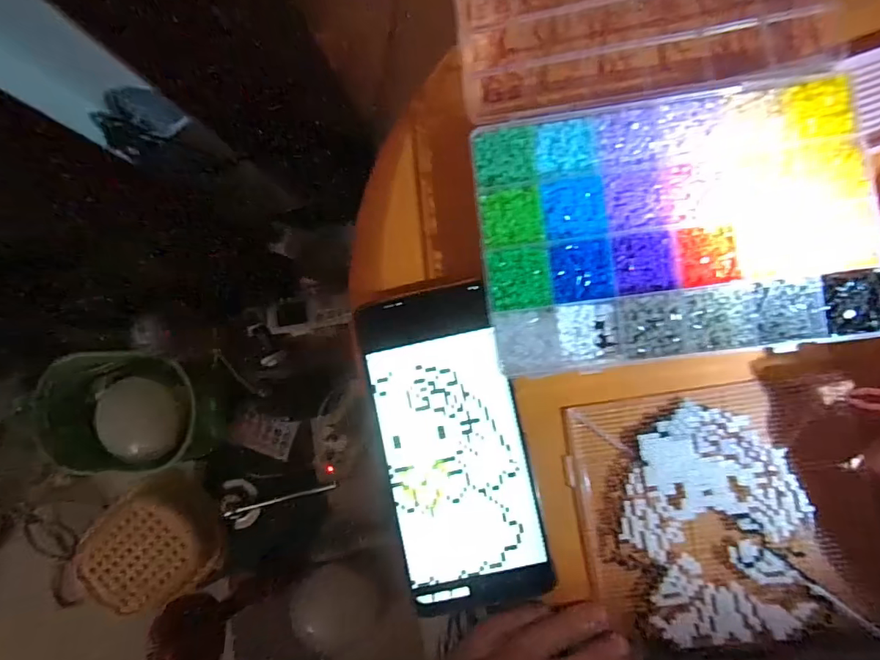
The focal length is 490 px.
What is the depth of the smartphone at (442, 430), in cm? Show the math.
Edge pixels: (421, 289), (490, 609)
Actual span parallel to the image plane ~ 17.2 cm
Span in pixels = sqrt((490 - 421)**2 + (609 - 289)**2) = 327 px
Distance = focal length * actual span / span in pixels = 490 * 17.2 / 327 = 25.8 cm
